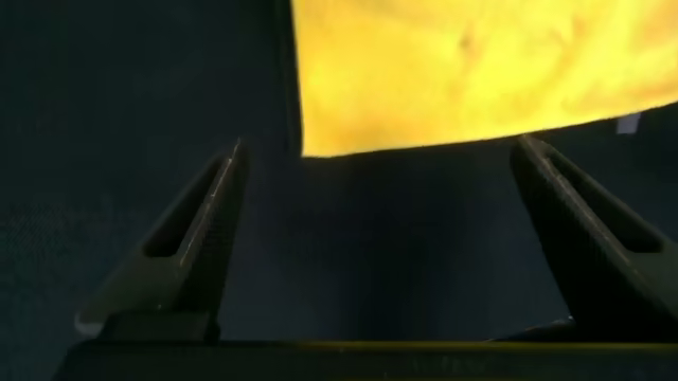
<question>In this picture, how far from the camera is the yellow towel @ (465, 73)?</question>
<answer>9 in</answer>
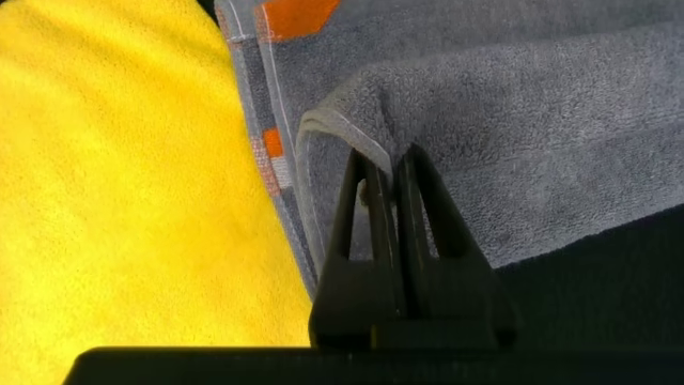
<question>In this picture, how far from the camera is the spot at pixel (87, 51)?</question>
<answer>6 in</answer>
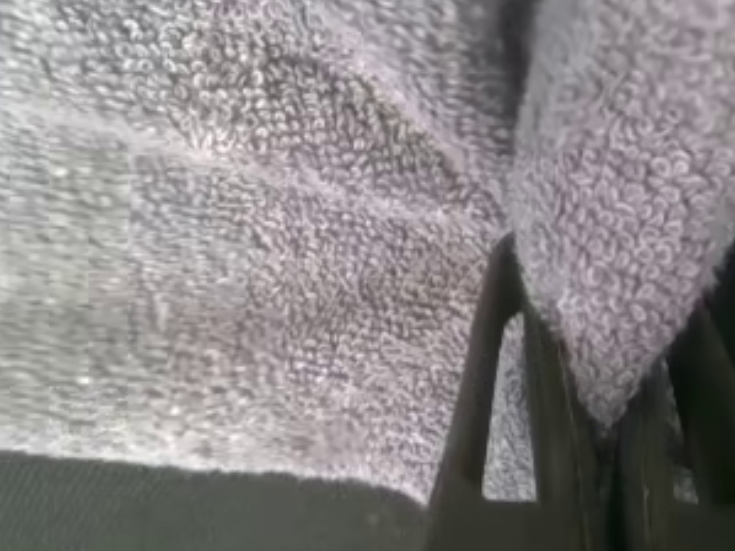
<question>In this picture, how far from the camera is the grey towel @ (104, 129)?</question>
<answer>5 in</answer>
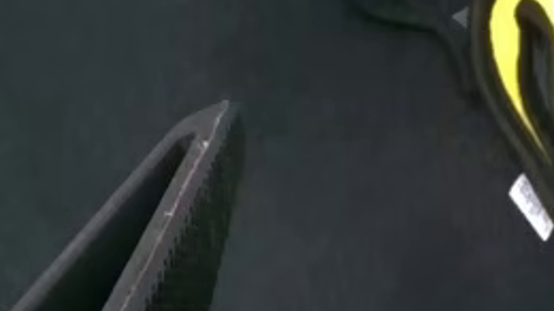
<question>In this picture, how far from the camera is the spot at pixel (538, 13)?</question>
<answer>9 in</answer>
